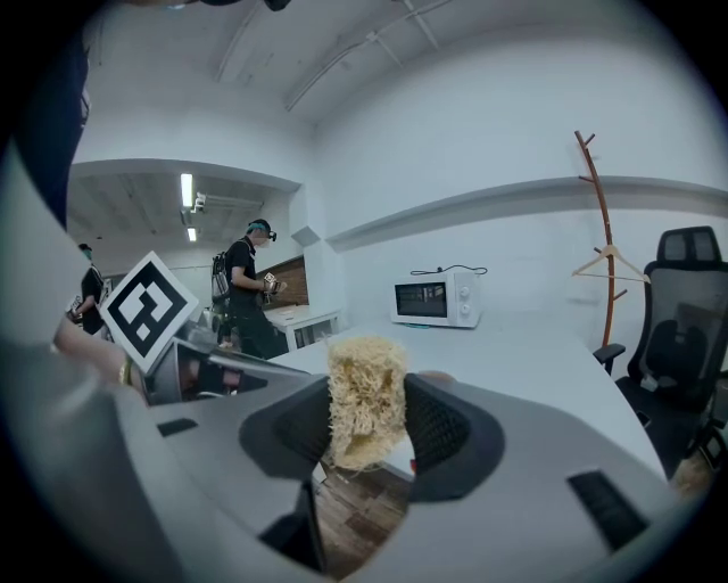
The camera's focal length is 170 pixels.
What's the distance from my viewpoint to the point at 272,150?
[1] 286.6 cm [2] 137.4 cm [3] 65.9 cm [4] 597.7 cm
2
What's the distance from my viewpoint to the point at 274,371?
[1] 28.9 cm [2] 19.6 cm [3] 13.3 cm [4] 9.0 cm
3
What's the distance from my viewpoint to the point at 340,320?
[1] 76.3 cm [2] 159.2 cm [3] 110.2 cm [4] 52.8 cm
2
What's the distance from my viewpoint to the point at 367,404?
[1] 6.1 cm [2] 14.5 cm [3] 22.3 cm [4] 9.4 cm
4
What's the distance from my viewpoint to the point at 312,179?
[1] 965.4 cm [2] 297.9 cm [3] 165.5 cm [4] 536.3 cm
3
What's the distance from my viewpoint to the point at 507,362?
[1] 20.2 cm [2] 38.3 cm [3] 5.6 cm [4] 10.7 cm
2
